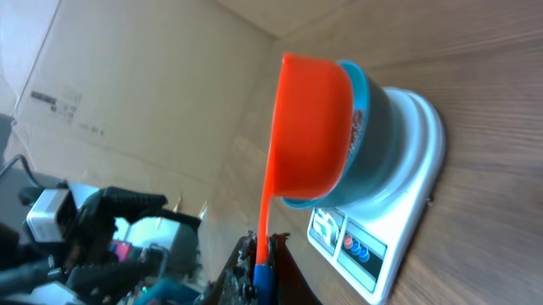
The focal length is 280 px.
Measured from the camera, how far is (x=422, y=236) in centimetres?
26.0

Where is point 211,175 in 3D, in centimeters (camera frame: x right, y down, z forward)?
(-22.8, 9.7, 109.3)

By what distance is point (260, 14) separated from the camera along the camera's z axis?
835 mm

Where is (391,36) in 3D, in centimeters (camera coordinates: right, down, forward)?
(18.2, -17.0, 40.7)

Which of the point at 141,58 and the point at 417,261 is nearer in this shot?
the point at 417,261

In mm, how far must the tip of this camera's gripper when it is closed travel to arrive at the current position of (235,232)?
640

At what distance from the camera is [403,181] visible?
10.32 inches

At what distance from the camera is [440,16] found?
1.096ft

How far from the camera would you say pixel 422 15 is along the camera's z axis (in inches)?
14.27

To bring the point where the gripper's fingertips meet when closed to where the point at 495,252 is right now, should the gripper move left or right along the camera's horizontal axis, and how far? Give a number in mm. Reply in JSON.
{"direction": "right", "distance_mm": 170}

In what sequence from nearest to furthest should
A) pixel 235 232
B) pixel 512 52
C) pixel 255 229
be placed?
pixel 512 52 → pixel 255 229 → pixel 235 232

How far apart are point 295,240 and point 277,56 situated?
66.6 cm

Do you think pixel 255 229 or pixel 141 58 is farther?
pixel 141 58

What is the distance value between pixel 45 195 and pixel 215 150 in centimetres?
79.7

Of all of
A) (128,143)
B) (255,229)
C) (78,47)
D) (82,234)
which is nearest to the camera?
(82,234)

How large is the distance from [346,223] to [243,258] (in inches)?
10.89

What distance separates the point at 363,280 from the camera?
0.282 meters

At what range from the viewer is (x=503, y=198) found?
212 mm

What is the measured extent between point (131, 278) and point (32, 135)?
88.3 cm

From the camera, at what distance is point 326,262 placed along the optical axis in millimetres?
366

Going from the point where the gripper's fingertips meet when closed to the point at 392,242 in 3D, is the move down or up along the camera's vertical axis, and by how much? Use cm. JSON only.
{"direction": "down", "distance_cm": 5.3}

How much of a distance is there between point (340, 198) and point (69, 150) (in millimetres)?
1015

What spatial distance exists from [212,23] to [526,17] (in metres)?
0.876

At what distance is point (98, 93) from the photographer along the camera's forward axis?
2.979ft

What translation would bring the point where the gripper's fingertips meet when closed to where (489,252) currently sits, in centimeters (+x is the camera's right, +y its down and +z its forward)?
(16.8, 4.3, 11.3)

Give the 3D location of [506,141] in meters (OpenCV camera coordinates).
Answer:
(0.194, -0.008, 0.224)

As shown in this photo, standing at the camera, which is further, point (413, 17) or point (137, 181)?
point (137, 181)
